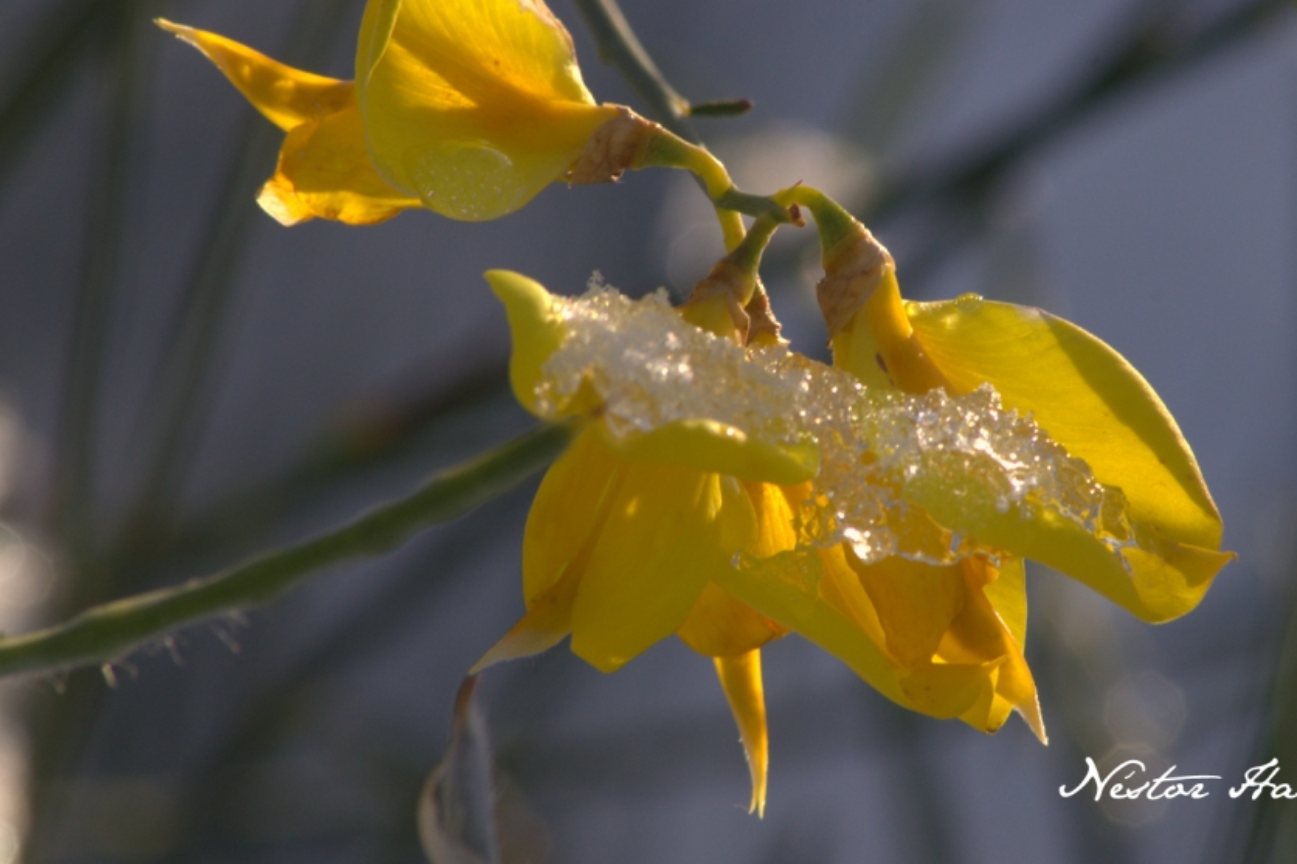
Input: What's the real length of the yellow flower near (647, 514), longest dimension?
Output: Somewhere around 21 millimetres.
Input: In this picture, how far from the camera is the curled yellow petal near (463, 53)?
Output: 70 millimetres, roughly.
